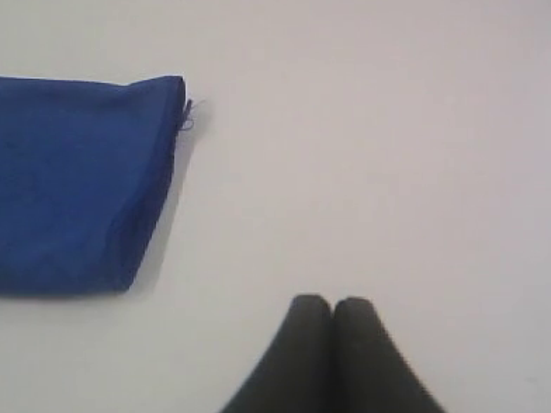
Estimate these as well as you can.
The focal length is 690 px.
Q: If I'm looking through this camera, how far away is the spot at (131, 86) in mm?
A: 460
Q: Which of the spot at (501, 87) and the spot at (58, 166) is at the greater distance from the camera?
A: spot at (501, 87)
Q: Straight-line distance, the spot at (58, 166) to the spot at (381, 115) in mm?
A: 216
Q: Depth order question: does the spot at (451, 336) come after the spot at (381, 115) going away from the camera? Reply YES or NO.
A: NO.
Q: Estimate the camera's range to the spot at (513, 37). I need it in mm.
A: 590
